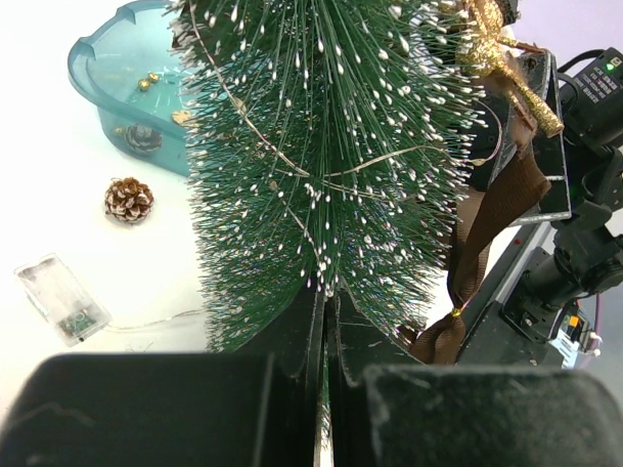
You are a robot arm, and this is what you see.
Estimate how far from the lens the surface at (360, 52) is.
10.3 cm
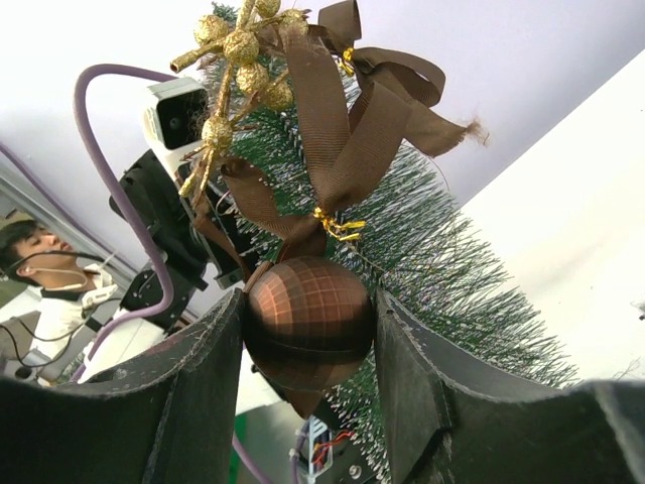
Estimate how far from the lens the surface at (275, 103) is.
16.5 cm
